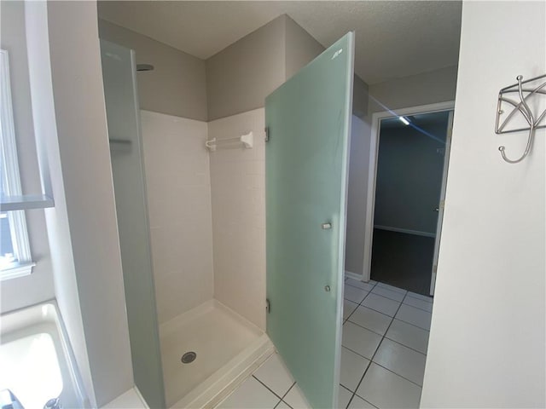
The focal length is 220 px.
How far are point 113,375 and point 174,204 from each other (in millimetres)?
1570

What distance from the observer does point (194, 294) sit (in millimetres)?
2281

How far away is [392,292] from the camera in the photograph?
262 cm

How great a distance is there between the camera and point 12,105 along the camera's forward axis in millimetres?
1241

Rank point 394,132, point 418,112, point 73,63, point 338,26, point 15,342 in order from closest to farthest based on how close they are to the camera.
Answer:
point 73,63, point 15,342, point 338,26, point 418,112, point 394,132

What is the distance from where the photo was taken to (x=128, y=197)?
3.16 feet

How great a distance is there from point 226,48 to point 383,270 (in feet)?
10.9

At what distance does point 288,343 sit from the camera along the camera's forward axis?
157 centimetres

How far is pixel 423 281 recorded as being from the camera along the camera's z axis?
2.87 m

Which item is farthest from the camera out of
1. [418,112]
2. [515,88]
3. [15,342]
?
[418,112]

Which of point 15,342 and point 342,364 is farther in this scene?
point 342,364

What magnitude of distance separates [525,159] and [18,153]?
238 cm

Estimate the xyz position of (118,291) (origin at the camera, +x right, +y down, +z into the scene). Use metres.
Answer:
(-0.42, 0.24, 0.60)

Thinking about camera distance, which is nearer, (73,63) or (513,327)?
(73,63)

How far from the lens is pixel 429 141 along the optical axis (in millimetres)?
4840

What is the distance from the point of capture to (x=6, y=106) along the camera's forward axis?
4.02 ft

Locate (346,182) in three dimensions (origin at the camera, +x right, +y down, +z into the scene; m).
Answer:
(0.34, -0.10, 1.00)

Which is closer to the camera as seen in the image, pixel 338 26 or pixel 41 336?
pixel 41 336

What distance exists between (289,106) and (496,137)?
3.22 ft

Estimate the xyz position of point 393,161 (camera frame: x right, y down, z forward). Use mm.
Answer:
(2944, -1051, 5371)

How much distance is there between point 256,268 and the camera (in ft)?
6.37

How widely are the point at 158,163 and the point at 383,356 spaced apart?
242 cm

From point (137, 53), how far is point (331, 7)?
1.44 meters
